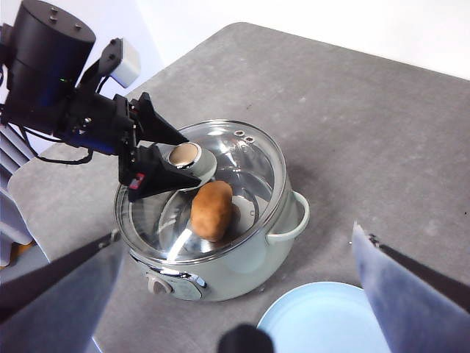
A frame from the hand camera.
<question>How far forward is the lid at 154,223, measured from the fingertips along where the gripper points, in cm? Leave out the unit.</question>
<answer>33.3</answer>
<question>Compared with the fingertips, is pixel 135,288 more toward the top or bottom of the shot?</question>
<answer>bottom</answer>
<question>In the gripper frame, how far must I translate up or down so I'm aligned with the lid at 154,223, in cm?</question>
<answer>down: 18.1</answer>
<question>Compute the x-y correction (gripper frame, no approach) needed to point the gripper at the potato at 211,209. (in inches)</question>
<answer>left: 1.6, then down: 5.4</answer>
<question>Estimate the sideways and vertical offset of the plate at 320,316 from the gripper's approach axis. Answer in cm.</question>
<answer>right: 10.3, then down: 25.3</answer>
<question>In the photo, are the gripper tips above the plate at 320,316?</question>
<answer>yes</answer>
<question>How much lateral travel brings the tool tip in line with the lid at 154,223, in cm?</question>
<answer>left: 13.2</answer>
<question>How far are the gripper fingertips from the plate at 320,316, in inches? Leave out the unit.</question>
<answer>13.8</answer>
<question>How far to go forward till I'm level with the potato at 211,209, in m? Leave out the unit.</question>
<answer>0.294</answer>
